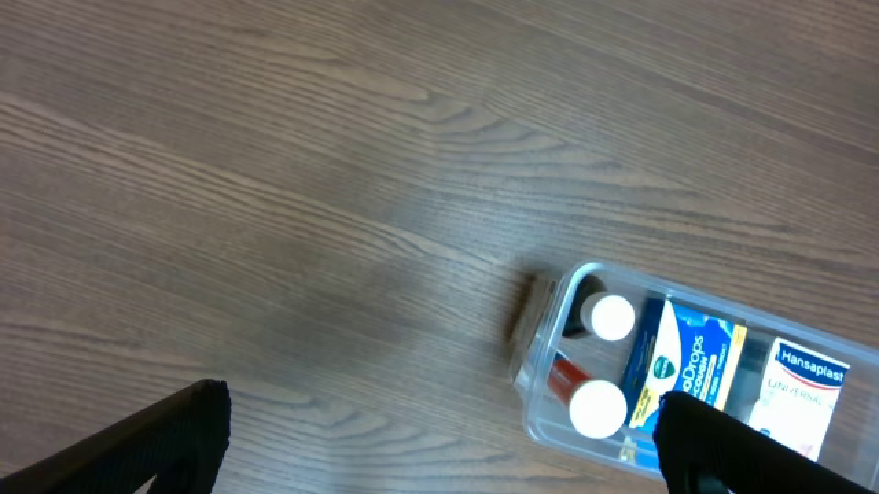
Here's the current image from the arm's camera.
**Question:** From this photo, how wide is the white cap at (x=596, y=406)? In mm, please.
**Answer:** 35 mm

